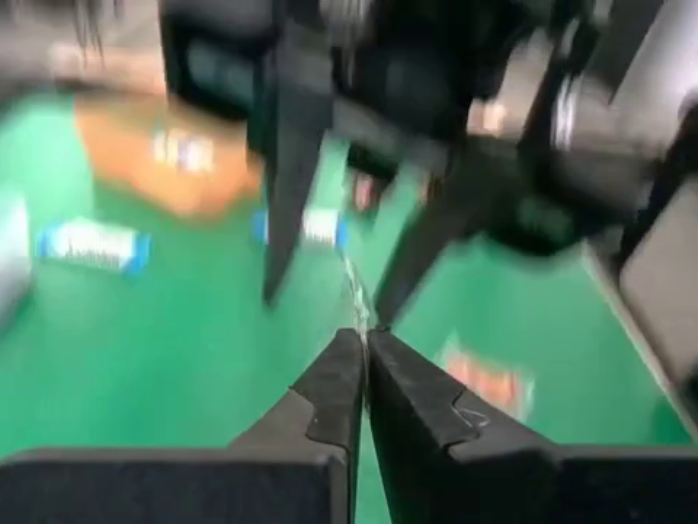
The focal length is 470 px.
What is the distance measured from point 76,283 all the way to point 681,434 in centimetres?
48.3

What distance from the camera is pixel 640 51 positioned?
3373 millimetres

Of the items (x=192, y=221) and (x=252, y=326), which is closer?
(x=252, y=326)

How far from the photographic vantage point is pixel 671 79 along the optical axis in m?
3.42

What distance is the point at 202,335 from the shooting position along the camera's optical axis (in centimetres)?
35.5

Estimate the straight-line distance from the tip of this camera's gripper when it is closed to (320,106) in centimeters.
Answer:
9.0

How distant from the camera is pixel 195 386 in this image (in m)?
0.32

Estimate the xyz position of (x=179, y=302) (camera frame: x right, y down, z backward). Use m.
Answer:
(-0.139, 0.033, -0.378)

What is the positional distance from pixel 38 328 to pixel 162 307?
8.9cm

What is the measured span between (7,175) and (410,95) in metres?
0.49

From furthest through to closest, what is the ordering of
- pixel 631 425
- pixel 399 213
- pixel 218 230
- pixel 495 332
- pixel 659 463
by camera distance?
pixel 399 213
pixel 218 230
pixel 495 332
pixel 631 425
pixel 659 463

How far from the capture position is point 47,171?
49.5 cm

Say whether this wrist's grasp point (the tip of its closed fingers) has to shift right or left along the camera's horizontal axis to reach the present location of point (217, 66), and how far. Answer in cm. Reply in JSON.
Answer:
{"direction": "left", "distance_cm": 5.2}

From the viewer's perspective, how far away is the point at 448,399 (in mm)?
72

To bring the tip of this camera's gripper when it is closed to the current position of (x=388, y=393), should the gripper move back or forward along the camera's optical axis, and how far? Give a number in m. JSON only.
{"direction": "back", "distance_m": 0.028}

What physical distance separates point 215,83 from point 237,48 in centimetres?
2.0

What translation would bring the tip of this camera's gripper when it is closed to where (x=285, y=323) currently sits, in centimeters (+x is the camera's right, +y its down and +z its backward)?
(-5.5, 3.0, -26.8)

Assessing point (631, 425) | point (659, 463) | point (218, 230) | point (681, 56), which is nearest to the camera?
point (659, 463)

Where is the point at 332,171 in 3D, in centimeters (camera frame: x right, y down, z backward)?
(-2.2, -11.3, -58.9)

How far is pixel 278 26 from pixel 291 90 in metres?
0.02

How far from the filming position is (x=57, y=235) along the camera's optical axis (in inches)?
16.19

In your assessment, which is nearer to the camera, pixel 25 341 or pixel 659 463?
pixel 659 463

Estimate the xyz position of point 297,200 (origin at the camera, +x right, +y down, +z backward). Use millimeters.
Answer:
(-18, -21, -159)

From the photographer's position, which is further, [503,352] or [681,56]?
[681,56]

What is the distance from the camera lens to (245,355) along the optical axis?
346mm

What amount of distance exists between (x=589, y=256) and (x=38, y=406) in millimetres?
527

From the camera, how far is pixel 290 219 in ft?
0.52
